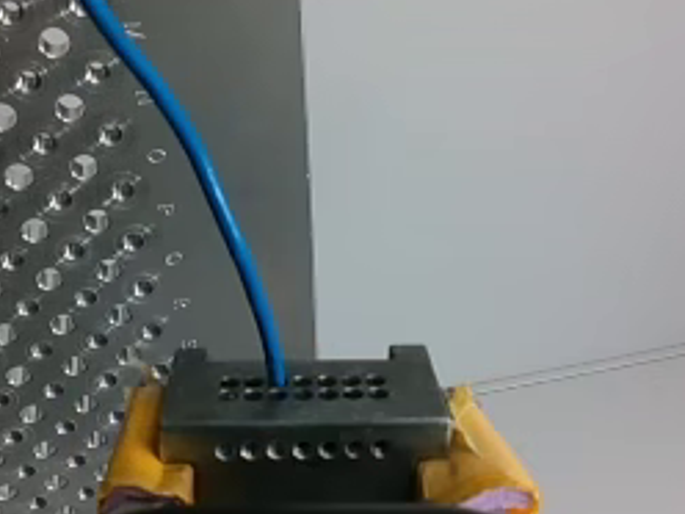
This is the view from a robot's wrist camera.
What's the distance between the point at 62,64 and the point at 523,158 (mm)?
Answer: 928 millimetres
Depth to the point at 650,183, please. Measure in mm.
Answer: 1199 millimetres
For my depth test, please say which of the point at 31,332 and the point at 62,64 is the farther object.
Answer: the point at 31,332
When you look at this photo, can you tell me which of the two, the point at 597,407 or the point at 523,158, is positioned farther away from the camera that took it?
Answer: the point at 597,407
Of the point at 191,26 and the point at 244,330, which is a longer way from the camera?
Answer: the point at 244,330
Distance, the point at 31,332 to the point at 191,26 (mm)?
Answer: 123 millimetres
